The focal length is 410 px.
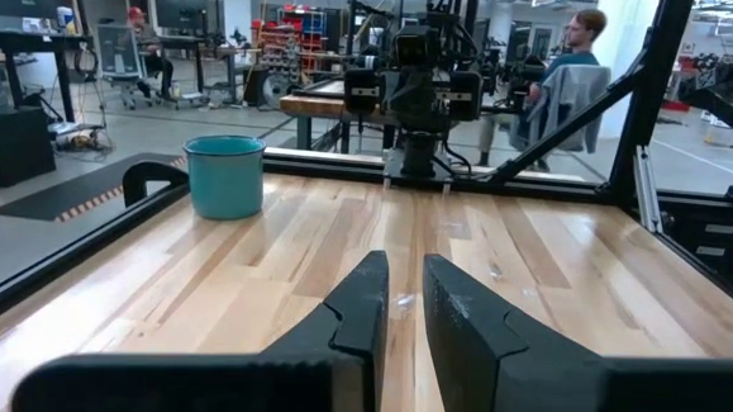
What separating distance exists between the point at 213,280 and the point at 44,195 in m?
3.261

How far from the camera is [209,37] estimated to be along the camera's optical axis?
16.742 ft

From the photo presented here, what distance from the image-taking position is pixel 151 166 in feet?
2.107

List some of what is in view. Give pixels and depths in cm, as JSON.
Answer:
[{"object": "tiny pale fleck", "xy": [405, 299], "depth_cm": 42.2}]

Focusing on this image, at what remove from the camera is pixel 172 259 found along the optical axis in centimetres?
46.7

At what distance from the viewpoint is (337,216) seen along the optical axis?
0.607m

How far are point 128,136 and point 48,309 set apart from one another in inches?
174.15

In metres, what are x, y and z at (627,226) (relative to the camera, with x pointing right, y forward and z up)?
(0.410, 0.635, -0.032)

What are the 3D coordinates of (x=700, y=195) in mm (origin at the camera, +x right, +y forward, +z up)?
(601, 720, 18)

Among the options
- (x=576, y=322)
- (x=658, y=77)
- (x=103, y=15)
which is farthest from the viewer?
(x=103, y=15)

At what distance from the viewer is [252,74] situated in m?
5.208

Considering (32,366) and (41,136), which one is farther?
(41,136)

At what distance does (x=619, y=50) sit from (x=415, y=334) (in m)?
4.688

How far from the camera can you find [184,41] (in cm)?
506.9

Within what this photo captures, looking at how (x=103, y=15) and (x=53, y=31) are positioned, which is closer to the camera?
(x=53, y=31)

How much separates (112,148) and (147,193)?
3.726 metres

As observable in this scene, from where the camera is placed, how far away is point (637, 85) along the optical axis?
2.145 feet

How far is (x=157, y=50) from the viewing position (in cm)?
514.6
